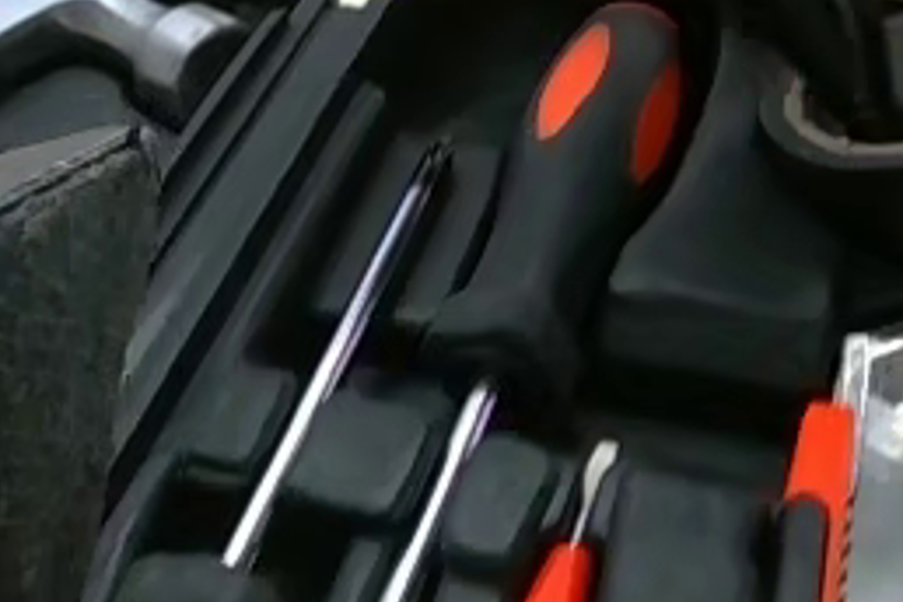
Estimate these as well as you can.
> Width across the screwdriver handle at [600, 124], please. Use centimeters.
~2.4 cm
